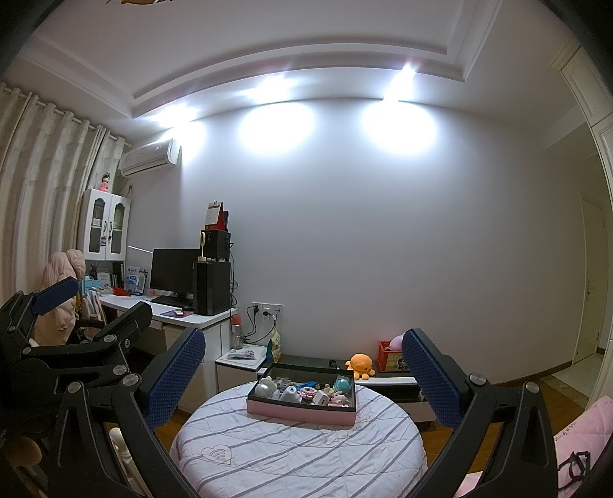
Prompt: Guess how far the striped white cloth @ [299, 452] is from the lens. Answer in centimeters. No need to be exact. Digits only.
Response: 38

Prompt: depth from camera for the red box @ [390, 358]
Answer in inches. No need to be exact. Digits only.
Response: 54

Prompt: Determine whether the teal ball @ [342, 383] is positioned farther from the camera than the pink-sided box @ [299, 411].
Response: yes

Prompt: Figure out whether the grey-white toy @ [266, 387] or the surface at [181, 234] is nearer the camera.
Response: grey-white toy @ [266, 387]

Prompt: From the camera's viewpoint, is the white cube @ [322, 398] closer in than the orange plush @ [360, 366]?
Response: yes

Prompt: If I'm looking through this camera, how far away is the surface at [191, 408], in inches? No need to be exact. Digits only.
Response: 51

